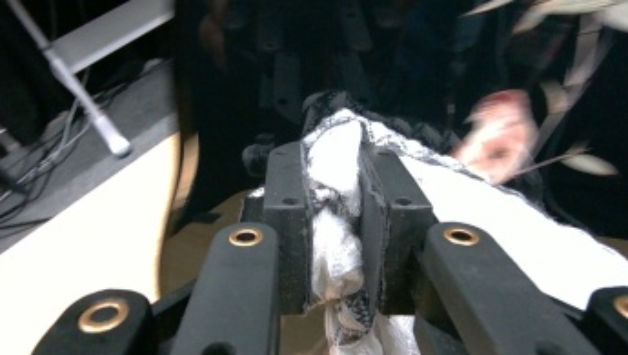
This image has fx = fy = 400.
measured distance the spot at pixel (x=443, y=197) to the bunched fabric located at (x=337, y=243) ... 2.9 cm
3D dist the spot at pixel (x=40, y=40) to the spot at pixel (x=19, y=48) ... 22.6 cm
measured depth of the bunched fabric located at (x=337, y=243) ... 9.5 cm
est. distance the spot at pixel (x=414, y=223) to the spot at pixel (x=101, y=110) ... 201.9 cm
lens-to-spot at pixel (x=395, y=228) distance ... 8.0 cm
